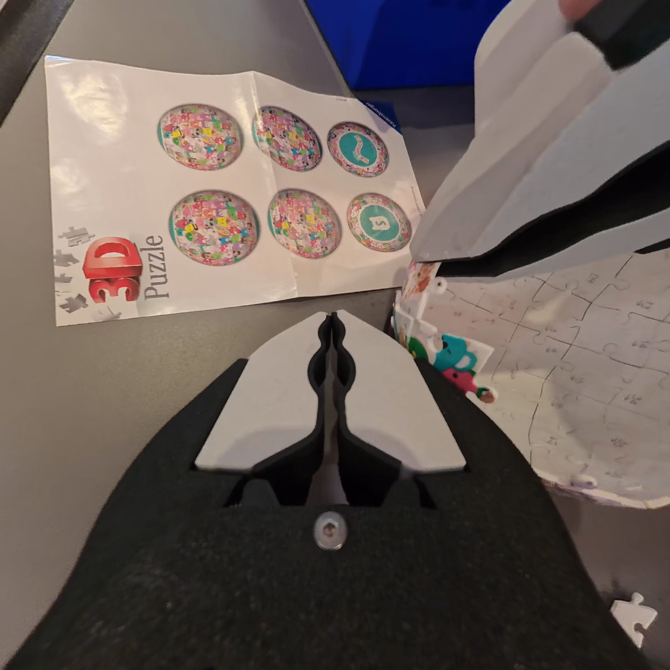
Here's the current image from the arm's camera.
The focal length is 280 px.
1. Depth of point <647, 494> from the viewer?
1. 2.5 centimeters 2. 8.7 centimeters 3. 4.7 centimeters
2. 8.7 centimeters
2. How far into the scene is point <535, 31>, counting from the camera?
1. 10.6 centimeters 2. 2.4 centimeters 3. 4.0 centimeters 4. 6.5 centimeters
4. 6.5 centimeters
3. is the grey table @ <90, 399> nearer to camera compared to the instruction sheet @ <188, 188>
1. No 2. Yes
2. Yes
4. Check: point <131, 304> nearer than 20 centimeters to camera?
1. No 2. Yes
2. Yes
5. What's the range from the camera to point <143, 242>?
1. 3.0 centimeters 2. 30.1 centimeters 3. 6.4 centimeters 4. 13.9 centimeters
4. 13.9 centimeters
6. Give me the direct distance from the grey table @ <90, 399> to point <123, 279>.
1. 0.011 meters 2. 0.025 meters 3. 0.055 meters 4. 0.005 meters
3. 0.055 meters
